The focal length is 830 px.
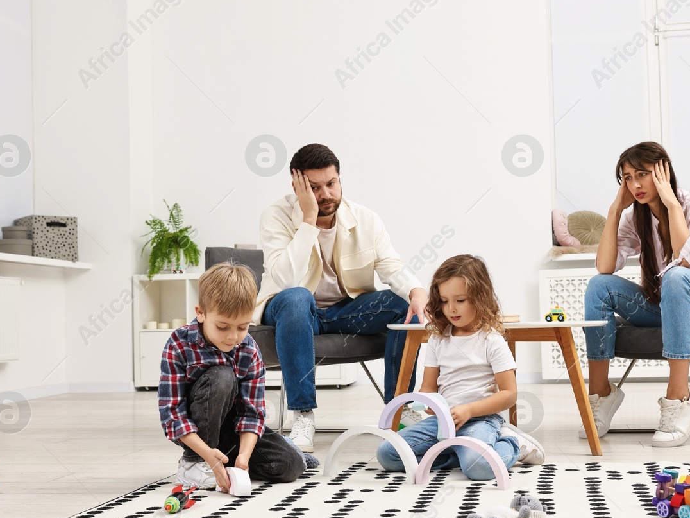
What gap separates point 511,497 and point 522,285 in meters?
3.12

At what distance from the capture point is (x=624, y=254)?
265 centimetres

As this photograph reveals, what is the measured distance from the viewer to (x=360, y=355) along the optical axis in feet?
8.49

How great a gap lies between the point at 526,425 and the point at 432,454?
4.03ft

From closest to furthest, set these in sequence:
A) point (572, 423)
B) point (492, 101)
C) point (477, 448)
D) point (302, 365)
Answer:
point (477, 448), point (302, 365), point (572, 423), point (492, 101)

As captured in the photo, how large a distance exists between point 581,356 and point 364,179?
1.59 metres

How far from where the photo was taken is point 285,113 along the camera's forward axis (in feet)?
16.2

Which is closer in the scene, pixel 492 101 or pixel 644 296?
pixel 644 296

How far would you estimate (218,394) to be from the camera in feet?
5.87

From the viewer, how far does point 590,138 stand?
4794mm

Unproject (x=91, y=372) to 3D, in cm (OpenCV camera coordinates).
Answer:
(-144, 65, 480)

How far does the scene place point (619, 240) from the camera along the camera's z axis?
2.65 metres

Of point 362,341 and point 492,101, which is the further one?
point 492,101

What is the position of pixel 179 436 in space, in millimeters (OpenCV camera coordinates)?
(-349, 374, 1767)

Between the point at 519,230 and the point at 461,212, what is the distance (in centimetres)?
34

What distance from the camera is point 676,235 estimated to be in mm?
2423

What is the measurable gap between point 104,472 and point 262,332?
25.0 inches

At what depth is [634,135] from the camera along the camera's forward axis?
15.6 ft

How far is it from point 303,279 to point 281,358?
338 mm

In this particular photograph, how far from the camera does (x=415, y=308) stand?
2.40 meters

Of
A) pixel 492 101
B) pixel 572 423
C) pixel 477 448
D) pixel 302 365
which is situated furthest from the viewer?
pixel 492 101

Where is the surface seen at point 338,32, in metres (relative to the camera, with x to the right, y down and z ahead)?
(-0.03, -1.32, 4.92)

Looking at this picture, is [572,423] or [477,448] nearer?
[477,448]
